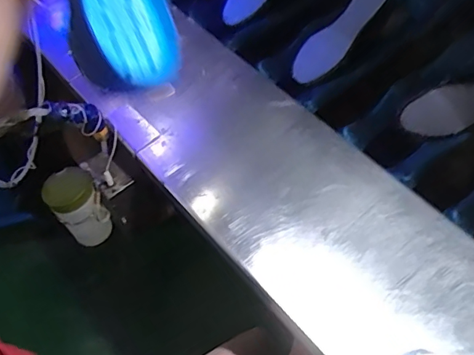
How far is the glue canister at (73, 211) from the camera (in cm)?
78.6
